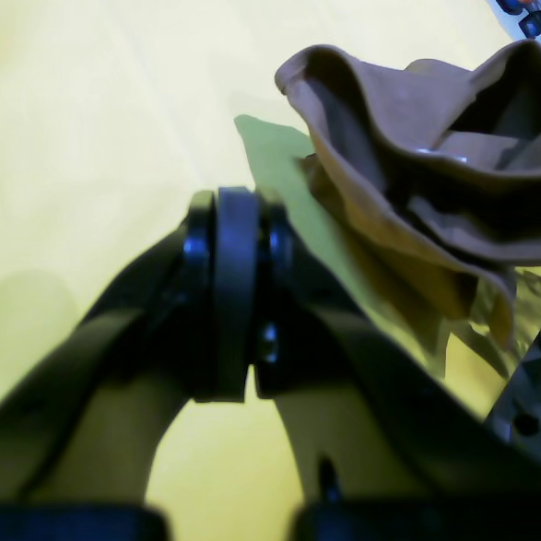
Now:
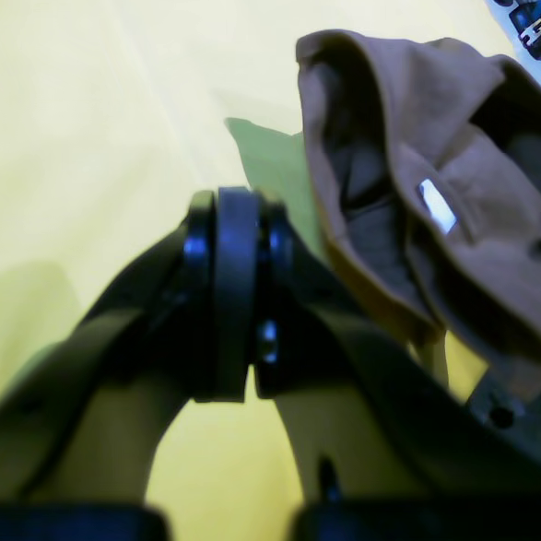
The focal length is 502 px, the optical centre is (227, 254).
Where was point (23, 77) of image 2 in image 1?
[50, 121]
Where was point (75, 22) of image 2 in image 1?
[96, 64]
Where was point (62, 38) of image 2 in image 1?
[84, 80]
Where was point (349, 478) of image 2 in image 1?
on the gripper
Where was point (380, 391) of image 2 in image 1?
on the gripper
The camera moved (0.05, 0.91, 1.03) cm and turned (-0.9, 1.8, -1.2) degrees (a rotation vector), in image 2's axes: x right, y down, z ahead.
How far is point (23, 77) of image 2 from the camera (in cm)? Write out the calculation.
Same point in image 1: (50, 121)
Lens distortion: small
Corrected for the turn = (50, 121) rotated by (0.9, -1.8, 1.2) degrees = (34, 107)
Parallax in y = 107 - 77 = 30 px
Pixels from centre = 107 - 254 = -147 px
Depth = (focal length · move down - pixels from centre · move ahead) / parallax = (502 · 0.91 - (-147) · 1.03) / 30 = (456.82 - (-151.41)) / 30 = 608.23 / 30 = 20.3 cm
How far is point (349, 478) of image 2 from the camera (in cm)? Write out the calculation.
Same point in image 1: it moves with the camera, so can't triangulate
Estimated depth ≈ 7.0 cm
